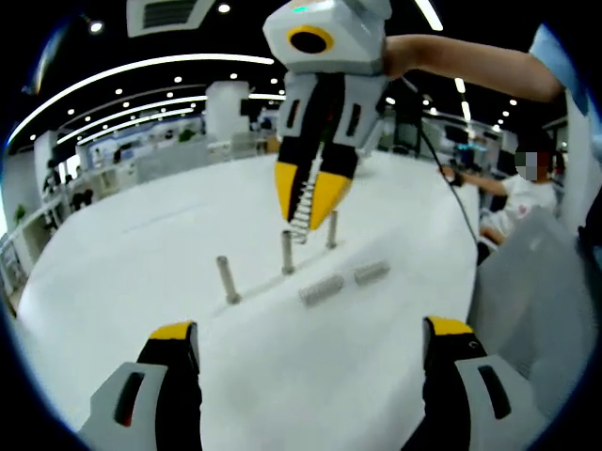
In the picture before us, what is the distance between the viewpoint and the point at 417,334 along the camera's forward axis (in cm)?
16.1

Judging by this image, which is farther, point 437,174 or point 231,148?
point 231,148

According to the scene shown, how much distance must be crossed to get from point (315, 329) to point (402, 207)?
0.397 m

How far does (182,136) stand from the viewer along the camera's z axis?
7.583 ft

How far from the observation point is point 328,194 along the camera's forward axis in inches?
5.44

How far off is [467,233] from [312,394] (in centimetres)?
44.7

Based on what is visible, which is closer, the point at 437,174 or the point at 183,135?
the point at 437,174

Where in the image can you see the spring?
(298,209)

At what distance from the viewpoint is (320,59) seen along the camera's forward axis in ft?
0.323

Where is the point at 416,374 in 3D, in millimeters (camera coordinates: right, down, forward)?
(96, 127, 122)

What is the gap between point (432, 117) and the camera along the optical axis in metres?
3.878

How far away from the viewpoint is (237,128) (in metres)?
4.381

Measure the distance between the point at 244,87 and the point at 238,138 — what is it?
8.869ft

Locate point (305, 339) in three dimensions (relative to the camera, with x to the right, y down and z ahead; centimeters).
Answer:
(-0.2, 10.1, 16.6)

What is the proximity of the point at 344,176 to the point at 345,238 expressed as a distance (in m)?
0.205

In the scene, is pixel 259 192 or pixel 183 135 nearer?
pixel 259 192

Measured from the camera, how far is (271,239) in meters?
0.321

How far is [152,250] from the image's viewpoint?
27.4 cm
